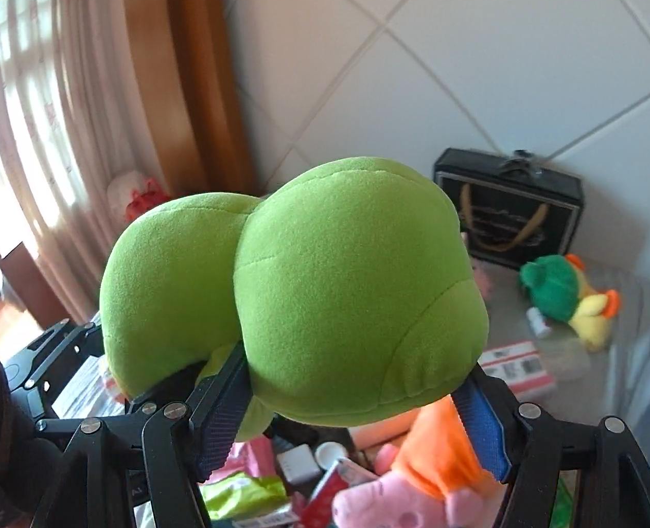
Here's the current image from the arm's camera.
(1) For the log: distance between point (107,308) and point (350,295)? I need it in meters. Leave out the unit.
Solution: 0.104
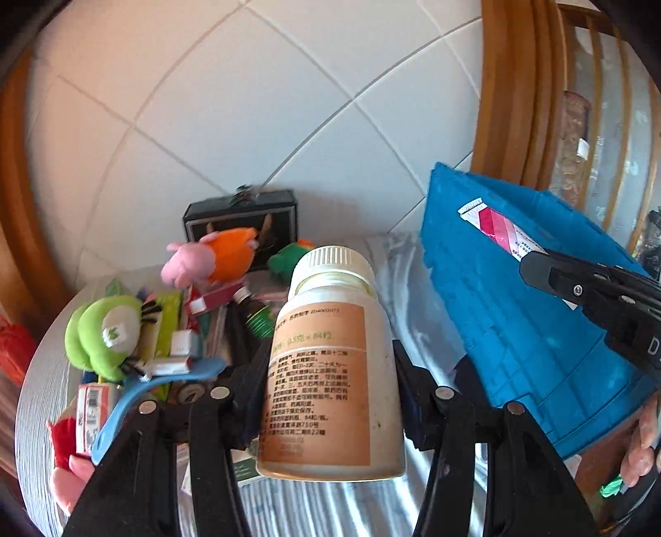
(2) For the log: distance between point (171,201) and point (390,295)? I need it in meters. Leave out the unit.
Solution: 0.560
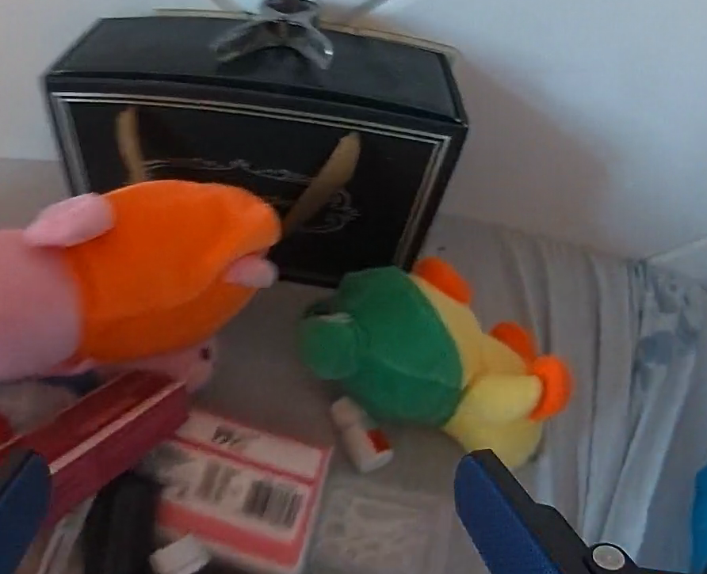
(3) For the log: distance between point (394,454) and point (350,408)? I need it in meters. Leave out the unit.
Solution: 0.046
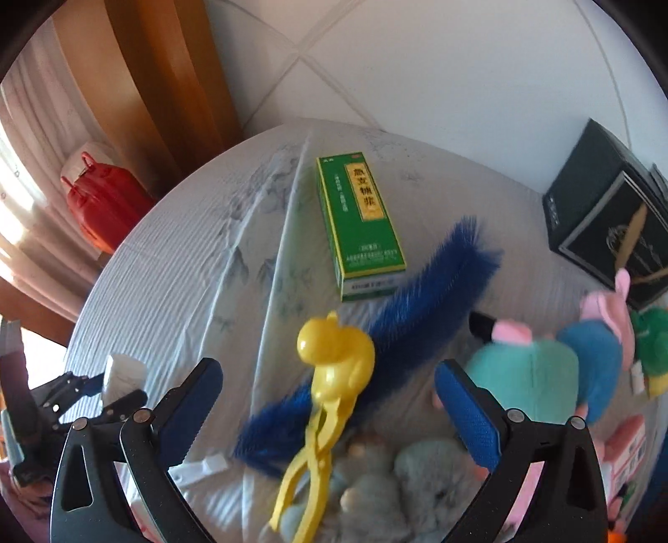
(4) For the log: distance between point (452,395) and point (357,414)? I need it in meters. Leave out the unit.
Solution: 0.101
